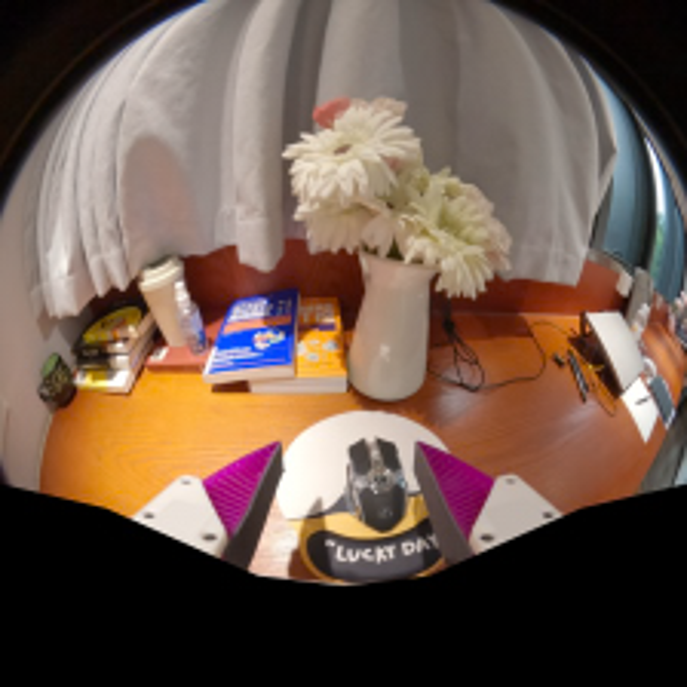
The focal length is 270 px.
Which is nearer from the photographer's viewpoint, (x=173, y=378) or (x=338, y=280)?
(x=173, y=378)

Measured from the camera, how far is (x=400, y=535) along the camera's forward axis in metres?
0.268

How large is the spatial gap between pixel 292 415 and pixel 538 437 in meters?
0.455

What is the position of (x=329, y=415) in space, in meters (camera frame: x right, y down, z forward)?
(-0.024, 0.120, 0.431)

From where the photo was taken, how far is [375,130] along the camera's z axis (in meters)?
0.191

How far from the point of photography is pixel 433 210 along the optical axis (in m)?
0.237

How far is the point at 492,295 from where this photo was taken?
64.4 centimetres

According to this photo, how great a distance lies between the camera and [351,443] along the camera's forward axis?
39.0 centimetres

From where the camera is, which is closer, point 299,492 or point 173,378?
point 299,492

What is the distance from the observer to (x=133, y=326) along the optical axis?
429mm

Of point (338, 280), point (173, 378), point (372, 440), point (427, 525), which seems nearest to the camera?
point (427, 525)

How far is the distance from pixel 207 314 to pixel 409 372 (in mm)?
484

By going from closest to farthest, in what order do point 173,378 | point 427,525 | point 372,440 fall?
1. point 427,525
2. point 372,440
3. point 173,378

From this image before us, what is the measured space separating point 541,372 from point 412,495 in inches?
17.32

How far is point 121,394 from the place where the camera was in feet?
1.389

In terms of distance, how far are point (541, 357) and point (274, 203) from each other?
0.677m

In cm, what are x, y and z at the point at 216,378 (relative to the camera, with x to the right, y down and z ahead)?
(-22.1, 6.2, 42.5)

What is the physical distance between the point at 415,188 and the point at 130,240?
1.495ft

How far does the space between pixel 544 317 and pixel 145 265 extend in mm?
1066

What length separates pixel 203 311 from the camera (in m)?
0.601

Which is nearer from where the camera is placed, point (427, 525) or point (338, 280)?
point (427, 525)

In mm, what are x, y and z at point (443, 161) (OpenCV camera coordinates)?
(195, -358, 412)

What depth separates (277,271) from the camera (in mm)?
573
